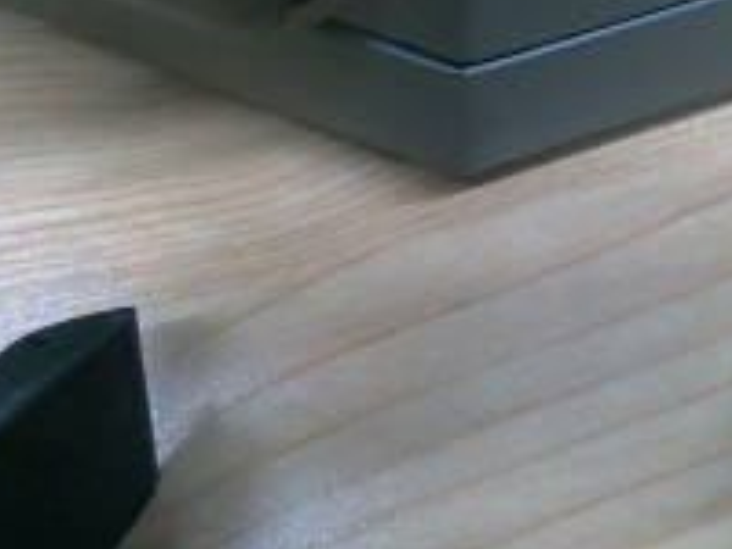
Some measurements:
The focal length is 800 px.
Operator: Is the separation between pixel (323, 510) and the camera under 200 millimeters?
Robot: Yep.
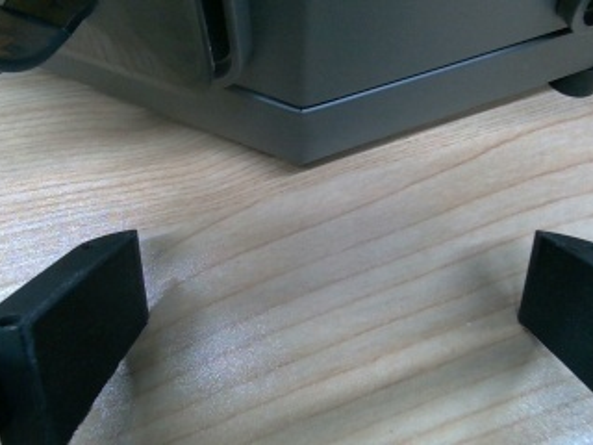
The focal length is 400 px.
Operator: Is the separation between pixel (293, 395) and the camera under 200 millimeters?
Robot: Yep.
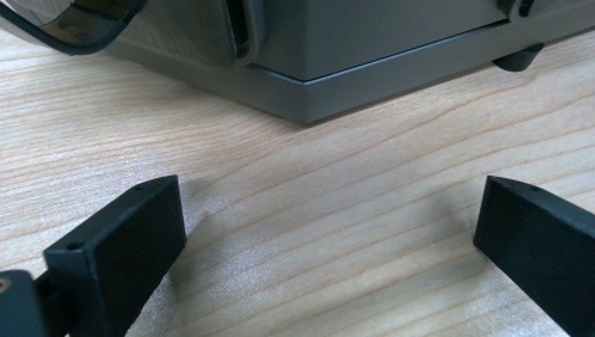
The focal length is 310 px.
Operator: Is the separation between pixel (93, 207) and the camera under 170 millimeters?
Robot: Yep.
